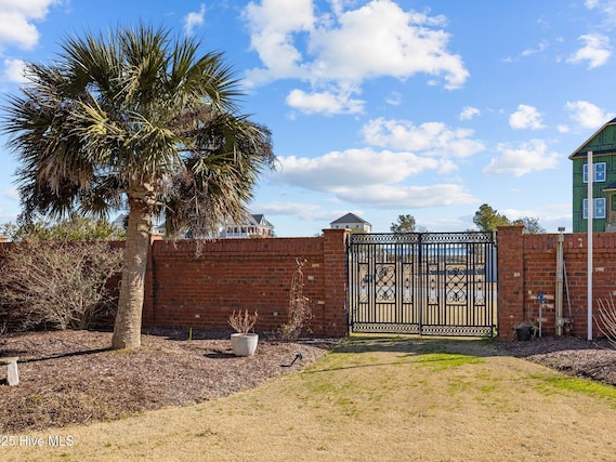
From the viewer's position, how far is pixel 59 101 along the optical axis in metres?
7.02

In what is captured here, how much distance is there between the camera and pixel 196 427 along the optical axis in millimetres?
4610

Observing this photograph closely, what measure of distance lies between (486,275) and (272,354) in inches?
162

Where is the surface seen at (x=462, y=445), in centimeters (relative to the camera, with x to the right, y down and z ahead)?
(133, 185, 407)

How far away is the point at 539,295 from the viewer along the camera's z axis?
27.0 ft

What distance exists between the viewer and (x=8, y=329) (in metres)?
10.8

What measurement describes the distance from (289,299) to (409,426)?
203 inches

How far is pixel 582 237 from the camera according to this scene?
8101 mm

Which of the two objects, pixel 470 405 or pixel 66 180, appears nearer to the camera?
pixel 470 405

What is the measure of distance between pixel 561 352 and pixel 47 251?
31.6ft

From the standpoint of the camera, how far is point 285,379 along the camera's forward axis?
6.51 meters

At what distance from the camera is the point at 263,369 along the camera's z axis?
22.4 feet

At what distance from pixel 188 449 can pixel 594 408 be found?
4.08 metres

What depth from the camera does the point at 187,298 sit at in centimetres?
1016

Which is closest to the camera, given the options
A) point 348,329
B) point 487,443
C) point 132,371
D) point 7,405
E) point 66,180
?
point 487,443

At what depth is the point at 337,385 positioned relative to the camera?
611 centimetres

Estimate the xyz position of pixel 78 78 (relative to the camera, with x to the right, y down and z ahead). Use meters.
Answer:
(-3.46, -2.30, 7.29)

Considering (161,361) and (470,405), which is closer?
(470,405)

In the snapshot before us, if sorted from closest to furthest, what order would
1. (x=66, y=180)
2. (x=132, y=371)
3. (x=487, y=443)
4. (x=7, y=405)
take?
(x=487, y=443), (x=7, y=405), (x=132, y=371), (x=66, y=180)

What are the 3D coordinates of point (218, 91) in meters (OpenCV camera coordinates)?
(-1.49, -2.31, 7.95)

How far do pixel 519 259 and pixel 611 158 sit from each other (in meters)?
29.0

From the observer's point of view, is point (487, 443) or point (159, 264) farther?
point (159, 264)

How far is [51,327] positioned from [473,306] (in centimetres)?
871
